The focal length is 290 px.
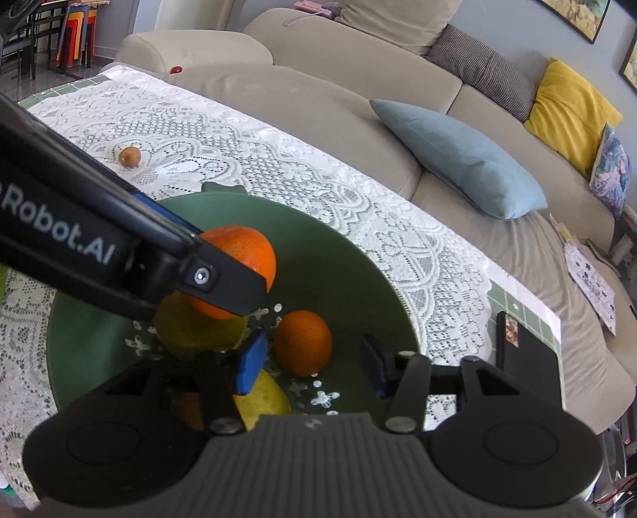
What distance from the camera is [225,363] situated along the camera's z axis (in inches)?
3.84

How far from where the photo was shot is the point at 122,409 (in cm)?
5.3

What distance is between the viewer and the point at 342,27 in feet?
3.135

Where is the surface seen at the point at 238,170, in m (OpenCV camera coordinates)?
(-0.098, -0.127, 0.368)

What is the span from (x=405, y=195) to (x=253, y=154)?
31.2 cm

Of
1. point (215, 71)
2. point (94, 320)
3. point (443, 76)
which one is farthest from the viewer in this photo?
point (443, 76)

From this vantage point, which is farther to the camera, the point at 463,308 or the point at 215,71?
the point at 215,71

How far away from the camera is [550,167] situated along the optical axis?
0.868 metres

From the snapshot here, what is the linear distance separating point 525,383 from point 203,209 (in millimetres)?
376

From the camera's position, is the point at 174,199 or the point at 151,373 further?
the point at 174,199

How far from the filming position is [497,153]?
0.564 meters

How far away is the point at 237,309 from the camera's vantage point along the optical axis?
0.106 m

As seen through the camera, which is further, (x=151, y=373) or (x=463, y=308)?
(x=463, y=308)

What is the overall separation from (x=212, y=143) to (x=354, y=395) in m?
0.385

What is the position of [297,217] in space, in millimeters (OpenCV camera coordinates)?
(-11, -35, 203)

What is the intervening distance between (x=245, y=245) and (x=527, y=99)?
1.338 m

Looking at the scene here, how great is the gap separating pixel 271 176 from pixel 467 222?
0.396 metres

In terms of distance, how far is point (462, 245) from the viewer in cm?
44.9

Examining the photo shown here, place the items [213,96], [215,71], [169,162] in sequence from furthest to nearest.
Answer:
1. [215,71]
2. [213,96]
3. [169,162]

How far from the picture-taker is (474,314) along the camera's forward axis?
0.338 metres

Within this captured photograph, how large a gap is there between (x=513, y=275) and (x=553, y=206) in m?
0.779

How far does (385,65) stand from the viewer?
958 millimetres

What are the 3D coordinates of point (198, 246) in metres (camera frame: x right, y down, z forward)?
(-0.033, -0.006, 0.081)
